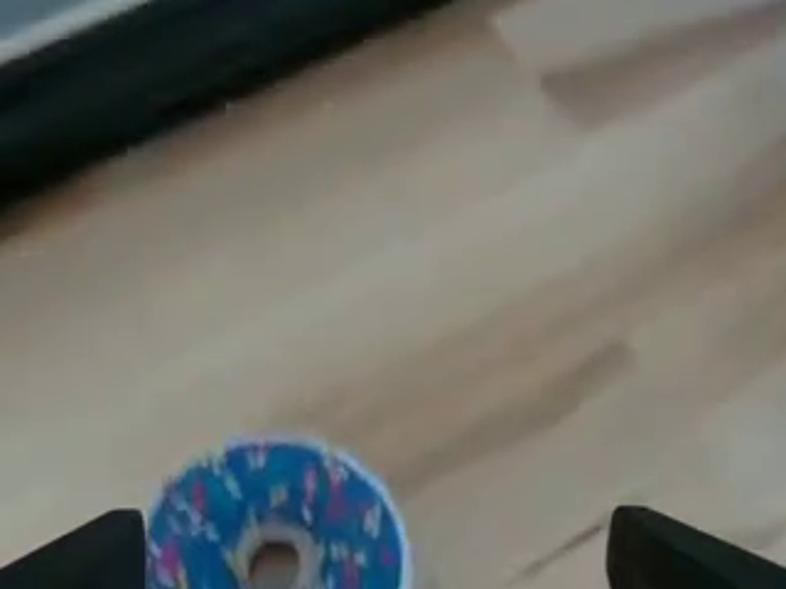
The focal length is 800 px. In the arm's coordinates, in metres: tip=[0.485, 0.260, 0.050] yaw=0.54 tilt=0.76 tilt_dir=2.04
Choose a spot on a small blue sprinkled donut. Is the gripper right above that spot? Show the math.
Small blue sprinkled donut: at (273, 570)
Going straight down, the gripper lands at: (363, 581)
Offset right in the image ≈ -0.015 m
Offset up in the image ≈ 0.002 m
Image right, in the arm's axes = (cos(yaw), sin(yaw)) = (cos(0.54), sin(0.54)) = (0.858, 0.514)
Image up, in the arm's axes = (-sin(yaw), cos(yaw)) = (-0.514, 0.858)
Move = offset right × image right + offset up × image up = -0.015 × (0.858, 0.514) + 0.002 × (-0.514, 0.858) = (-0.014, -0.006) m
Target = tip + move = (0.485, 0.260) + (-0.014, -0.006) = (0.471, 0.254) m
Length of the move = √((-0.014)² + (-0.006)²) = 0.015 m
Lined up (within 0.02 m)? 0.015 < 0.02, so yes
